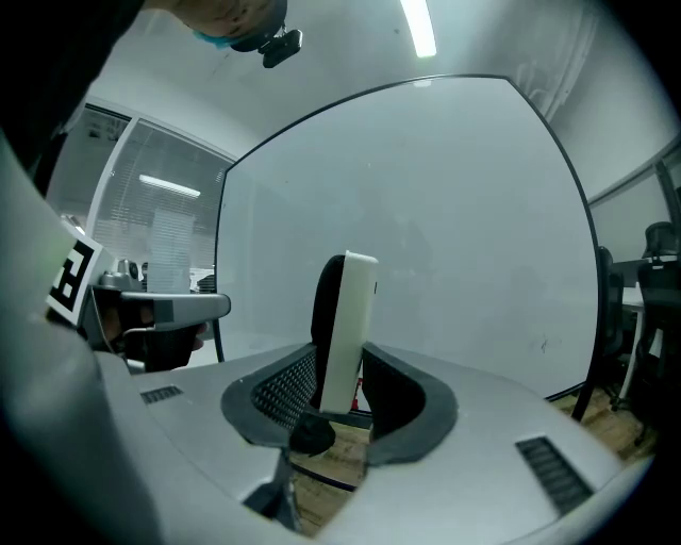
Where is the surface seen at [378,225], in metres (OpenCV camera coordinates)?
(0.074, -0.087, 0.304)

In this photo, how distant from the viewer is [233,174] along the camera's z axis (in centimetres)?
55.3

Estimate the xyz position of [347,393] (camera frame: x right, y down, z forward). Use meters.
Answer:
(0.005, 0.084, 0.093)

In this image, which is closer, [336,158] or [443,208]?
[443,208]

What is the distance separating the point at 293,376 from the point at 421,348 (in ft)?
0.876

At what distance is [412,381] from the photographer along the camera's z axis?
55 millimetres

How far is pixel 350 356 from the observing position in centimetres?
9.4

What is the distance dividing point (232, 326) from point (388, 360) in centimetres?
58.1

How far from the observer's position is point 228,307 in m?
0.139

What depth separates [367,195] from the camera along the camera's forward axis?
1.038 feet

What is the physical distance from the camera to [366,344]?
9.7 centimetres

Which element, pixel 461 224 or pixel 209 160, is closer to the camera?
pixel 461 224

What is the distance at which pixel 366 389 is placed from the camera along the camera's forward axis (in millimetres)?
87

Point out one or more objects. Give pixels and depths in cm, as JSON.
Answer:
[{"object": "whiteboard", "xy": [458, 235], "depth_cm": 24.6}, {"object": "eraser", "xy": [350, 331], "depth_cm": 9.5}]

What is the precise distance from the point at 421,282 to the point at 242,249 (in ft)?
1.684

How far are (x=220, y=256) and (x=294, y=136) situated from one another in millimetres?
499

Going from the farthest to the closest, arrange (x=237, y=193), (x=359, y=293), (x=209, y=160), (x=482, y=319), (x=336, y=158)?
(x=209, y=160) → (x=237, y=193) → (x=336, y=158) → (x=482, y=319) → (x=359, y=293)

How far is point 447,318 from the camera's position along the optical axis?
243mm
